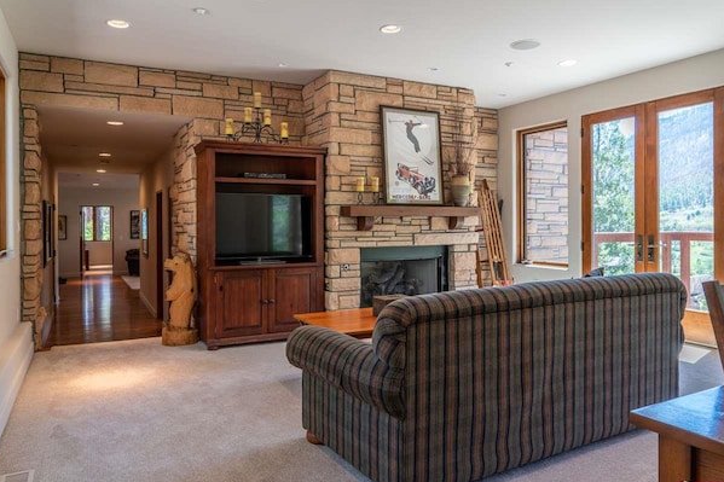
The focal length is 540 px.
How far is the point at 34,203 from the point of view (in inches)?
198

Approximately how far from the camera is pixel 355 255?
5.68 m

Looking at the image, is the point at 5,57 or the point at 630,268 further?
the point at 630,268

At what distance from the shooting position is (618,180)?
231 inches

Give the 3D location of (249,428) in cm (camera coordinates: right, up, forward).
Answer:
(-65, -108, 310)

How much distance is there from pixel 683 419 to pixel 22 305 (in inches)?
211

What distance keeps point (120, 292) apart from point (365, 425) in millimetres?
9097

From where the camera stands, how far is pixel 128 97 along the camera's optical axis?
17.1 feet

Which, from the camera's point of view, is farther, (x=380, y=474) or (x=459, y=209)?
(x=459, y=209)

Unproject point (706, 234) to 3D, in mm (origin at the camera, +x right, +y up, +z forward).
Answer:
(3223, 57, 5072)

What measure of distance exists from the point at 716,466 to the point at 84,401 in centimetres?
367

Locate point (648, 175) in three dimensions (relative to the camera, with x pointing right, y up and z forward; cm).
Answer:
(294, 67, 555)

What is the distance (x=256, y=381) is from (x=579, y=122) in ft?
15.2

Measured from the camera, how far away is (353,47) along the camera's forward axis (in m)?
4.76

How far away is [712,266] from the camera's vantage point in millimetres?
5016

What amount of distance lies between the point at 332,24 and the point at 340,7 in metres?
0.33

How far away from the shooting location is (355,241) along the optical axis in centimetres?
568

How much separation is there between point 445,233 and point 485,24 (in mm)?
2584

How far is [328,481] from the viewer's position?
2440 mm

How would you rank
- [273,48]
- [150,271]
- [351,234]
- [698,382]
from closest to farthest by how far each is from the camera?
[698,382], [273,48], [351,234], [150,271]

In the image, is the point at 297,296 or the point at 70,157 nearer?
the point at 297,296

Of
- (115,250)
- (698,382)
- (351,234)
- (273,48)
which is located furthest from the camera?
(115,250)

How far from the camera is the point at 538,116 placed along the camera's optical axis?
6.78 m
